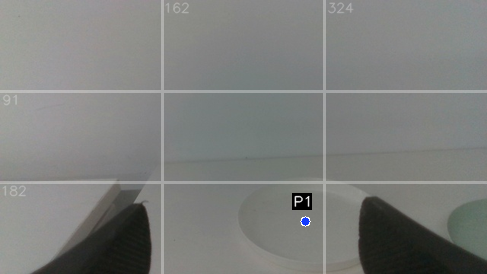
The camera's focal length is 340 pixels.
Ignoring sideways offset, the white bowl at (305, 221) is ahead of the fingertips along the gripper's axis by 0.28 m.
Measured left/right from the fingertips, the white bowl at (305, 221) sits 0.08 m to the right.
